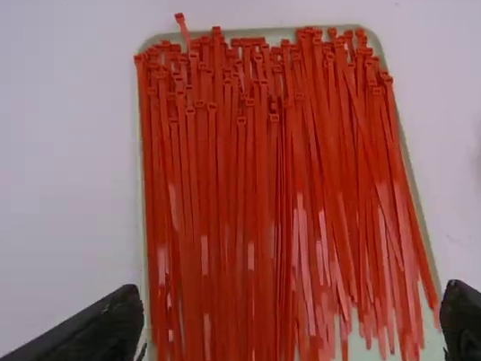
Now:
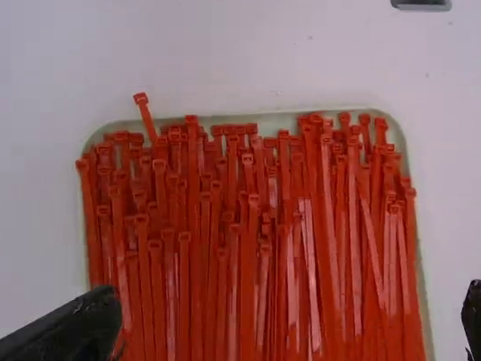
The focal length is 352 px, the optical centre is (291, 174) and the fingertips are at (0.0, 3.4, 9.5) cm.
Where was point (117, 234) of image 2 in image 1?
[162, 105]
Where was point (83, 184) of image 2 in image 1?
[139, 71]
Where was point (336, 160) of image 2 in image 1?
[327, 57]
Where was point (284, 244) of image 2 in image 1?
[289, 114]
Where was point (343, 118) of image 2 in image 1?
[331, 31]
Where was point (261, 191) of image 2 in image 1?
[270, 81]
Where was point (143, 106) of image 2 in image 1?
[181, 22]
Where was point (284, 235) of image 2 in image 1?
[288, 108]
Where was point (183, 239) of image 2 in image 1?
[211, 108]
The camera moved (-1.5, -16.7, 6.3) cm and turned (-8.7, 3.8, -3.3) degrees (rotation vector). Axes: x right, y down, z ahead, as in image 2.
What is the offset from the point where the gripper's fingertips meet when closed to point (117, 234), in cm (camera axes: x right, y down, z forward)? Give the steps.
Match in image 1: (162, 105)
Lens distortion: small
With the camera's turn undone = (162, 105) rotated by (8.7, -3.8, 3.3) degrees = (134, 36)
Parallax in y = 36 - 234 = -198 px
Pixels from centre = 36 - 174 = -138 px
Depth = (focal length × move down - pixels from centre × move ahead) / parallax = (352 × (-16.7) - (-138) × 6.3) / (-198) = (-5878.4 - (-869.4)) / (-198) = -5009 / (-198) = 25.3 cm
Right of the camera ≈ -12.7 cm
Down from the camera ≈ 4.4 cm
Offset = (right, down, depth) - fingertips = (-12.7, 4.4, 25.3) - (0.0, 3.4, 9.5) = (-12.7, 1.0, 15.8) cm
Between the fingers? no
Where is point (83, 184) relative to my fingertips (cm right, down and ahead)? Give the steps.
Match in image 1: (139, 71)
Lens distortion: small
With the camera's turn undone = (139, 71) rotated by (8.7, -3.8, 3.3) degrees = (108, -5)
Parallax in y = -5 - 184 = -189 px
Pixels from centre = -5 - 174 = -179 px
Depth = (focal length × move down - pixels from centre × move ahead) / parallax = (352 × (-16.7) - (-179) × 6.3) / (-189) = (-5878.4 - (-1127.7)) / (-189) = -4750.7 / (-189) = 25.1 cm
Right of the camera ≈ -15.0 cm
Down from the camera ≈ 0.8 cm
Offset = (right, down, depth) - fingertips = (-15.0, 0.8, 25.1) - (0.0, 3.4, 9.5) = (-15.0, -2.6, 15.6) cm
Between the fingers? no
